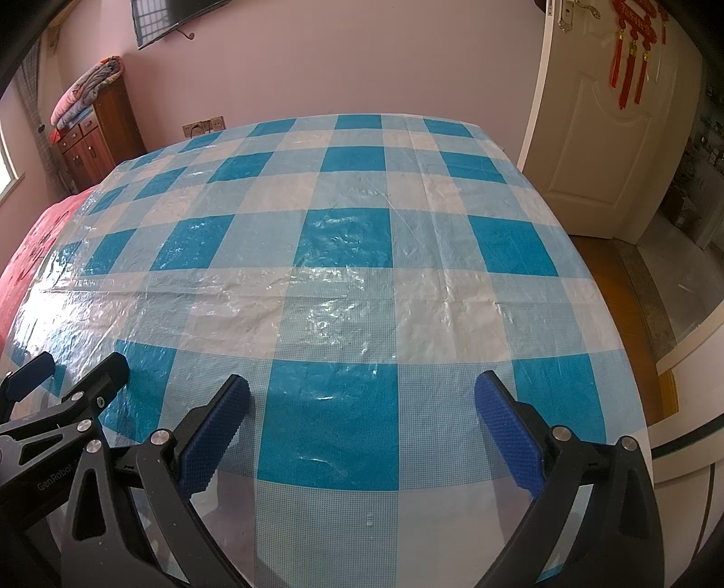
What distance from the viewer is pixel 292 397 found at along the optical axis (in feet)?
0.367

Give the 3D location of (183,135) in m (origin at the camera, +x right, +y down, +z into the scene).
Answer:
(-1.158, -1.049, 1.266)

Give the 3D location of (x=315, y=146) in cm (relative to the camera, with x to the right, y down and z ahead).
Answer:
(-5.1, -15.9, 25.5)

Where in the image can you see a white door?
[597,136]

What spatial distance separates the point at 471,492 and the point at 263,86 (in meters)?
1.591

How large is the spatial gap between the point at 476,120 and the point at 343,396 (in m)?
1.405

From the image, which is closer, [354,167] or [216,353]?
[216,353]

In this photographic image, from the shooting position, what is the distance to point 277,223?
179 mm

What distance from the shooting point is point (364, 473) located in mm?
94

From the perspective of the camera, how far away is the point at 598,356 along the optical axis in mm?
119

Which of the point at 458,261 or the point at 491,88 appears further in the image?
the point at 491,88

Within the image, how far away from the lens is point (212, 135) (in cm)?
31.5

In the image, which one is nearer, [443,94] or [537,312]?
[537,312]

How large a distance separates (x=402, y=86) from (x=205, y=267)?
1.287 metres

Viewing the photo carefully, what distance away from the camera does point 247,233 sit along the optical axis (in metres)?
0.174

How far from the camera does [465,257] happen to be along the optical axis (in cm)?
16.1

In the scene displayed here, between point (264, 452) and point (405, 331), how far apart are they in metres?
0.084

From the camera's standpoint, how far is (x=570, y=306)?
139 mm
